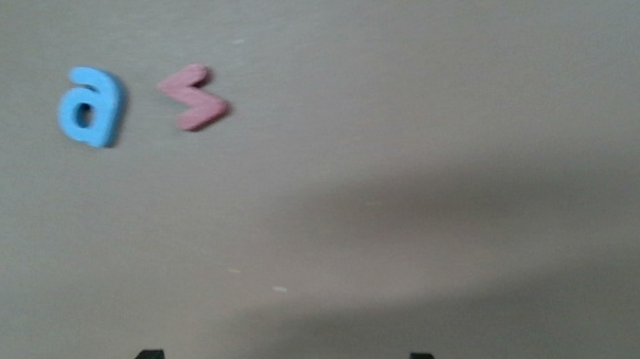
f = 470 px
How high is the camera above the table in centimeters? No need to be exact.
21 cm.
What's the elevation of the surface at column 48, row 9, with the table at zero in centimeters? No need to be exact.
0 cm.
